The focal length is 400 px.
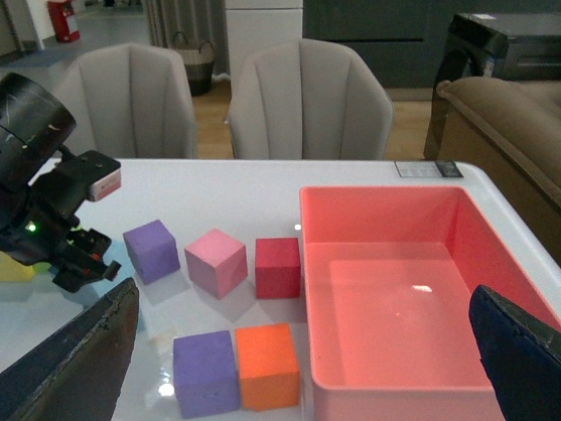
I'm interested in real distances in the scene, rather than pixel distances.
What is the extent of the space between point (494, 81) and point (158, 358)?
4.939ft

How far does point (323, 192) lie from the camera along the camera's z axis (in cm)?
60.7

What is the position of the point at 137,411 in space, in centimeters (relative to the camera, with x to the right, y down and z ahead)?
(-15.4, 21.6, 42.6)

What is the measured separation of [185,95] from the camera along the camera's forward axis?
3.535ft

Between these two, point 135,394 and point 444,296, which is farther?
point 444,296

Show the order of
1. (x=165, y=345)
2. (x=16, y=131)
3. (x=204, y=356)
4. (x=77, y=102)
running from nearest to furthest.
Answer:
1. (x=16, y=131)
2. (x=204, y=356)
3. (x=165, y=345)
4. (x=77, y=102)

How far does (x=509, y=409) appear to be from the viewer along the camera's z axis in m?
0.09

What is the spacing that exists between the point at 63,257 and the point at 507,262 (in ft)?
1.62

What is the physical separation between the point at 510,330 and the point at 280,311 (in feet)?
1.56

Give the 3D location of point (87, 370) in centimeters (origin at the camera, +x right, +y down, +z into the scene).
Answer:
(-3.7, 3.1, 7.6)

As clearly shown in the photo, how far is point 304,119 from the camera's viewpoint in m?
1.12

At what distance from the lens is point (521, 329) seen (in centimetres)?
8.3

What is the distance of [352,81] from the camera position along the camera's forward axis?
1.07 metres

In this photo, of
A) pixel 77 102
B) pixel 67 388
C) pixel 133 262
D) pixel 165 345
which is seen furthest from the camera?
pixel 77 102

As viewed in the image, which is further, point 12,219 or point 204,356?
point 204,356

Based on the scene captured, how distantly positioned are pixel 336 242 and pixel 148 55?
77.3 centimetres

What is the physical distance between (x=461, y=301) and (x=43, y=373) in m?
0.58

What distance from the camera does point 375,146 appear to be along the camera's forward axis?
3.514ft

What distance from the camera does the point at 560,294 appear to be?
1.882ft

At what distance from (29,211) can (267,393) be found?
0.29 m

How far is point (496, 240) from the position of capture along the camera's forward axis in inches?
20.02

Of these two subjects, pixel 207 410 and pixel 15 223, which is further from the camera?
pixel 207 410

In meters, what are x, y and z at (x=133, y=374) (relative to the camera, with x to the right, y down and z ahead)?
(-0.172, 0.191, 0.464)
